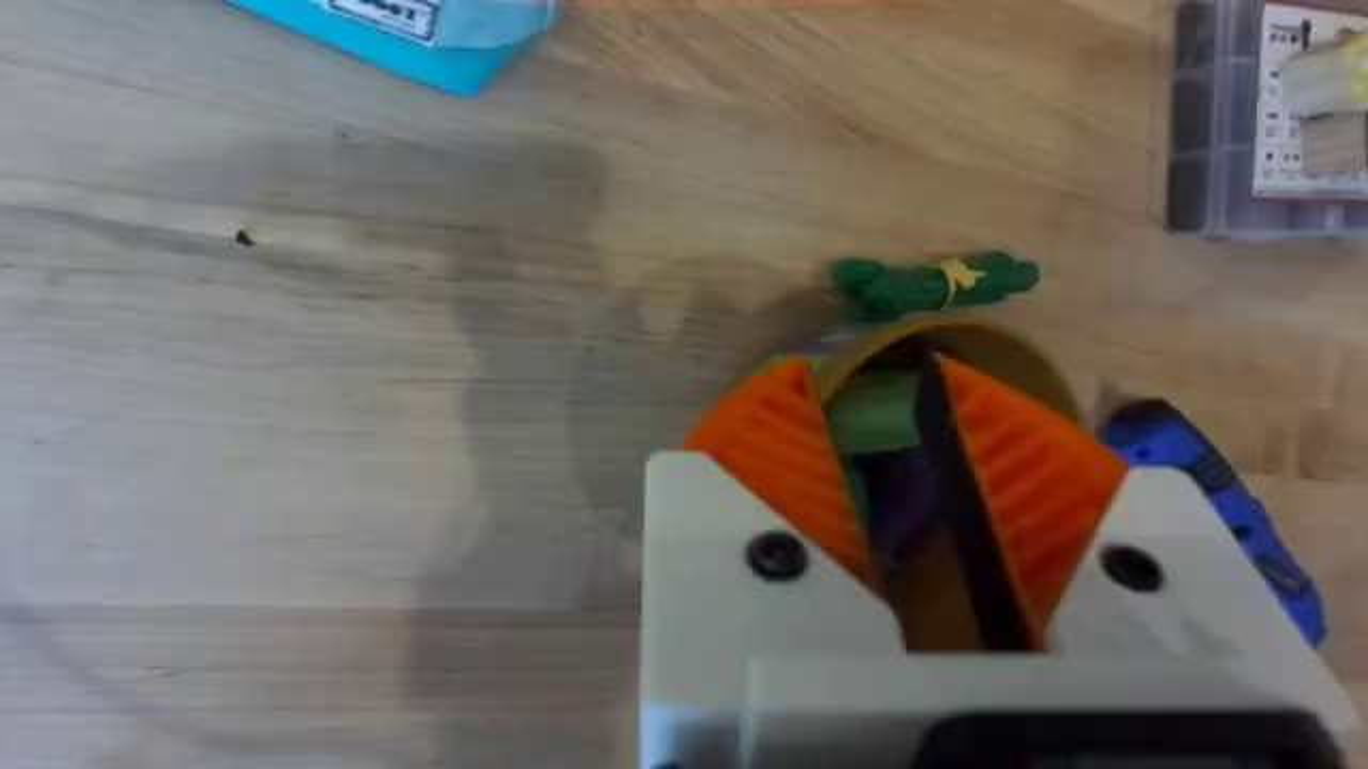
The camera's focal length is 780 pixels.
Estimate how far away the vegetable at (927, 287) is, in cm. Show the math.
Physical size ≈ 9.6 cm
Edges: (837, 293), (1036, 282)
Size in the image = √((1036 − 837)² + (293 − 282)²) = 199 px
Depth = focal length × physical size / size in the image = 780 × 9.6 / 199 = 37.6 cm
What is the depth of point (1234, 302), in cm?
45.9
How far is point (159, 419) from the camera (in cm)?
27.3
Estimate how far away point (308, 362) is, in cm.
28.8
